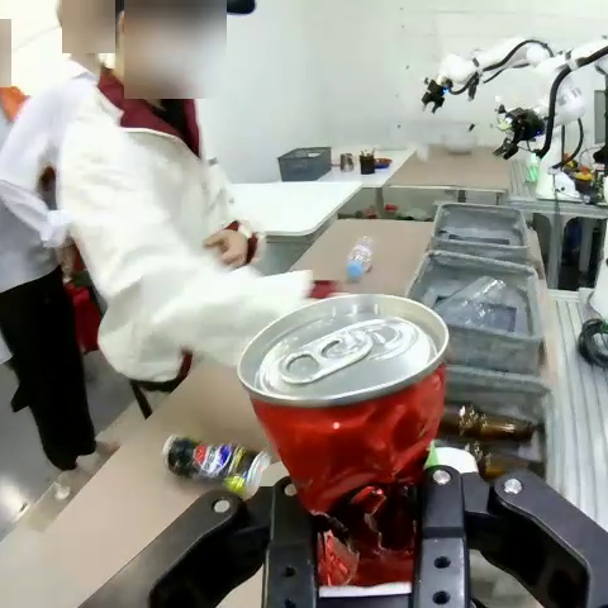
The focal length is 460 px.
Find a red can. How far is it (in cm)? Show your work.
Position in the image: (342, 379)
Endpoints: (264, 426), (444, 365)
Apparent size = sqrt((444 - 264)**2 + (426 - 365)**2) = 190 px
Actual size ~ 4.4 cm
Distance from the camera = focal length * actual size / apparent size = 460 * 4.4 / 190 = 10.7 cm
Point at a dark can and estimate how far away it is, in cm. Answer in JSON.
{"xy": [233, 465], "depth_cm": 51.2}
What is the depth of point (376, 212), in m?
3.304
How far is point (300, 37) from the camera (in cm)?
319.9
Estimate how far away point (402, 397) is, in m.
0.094
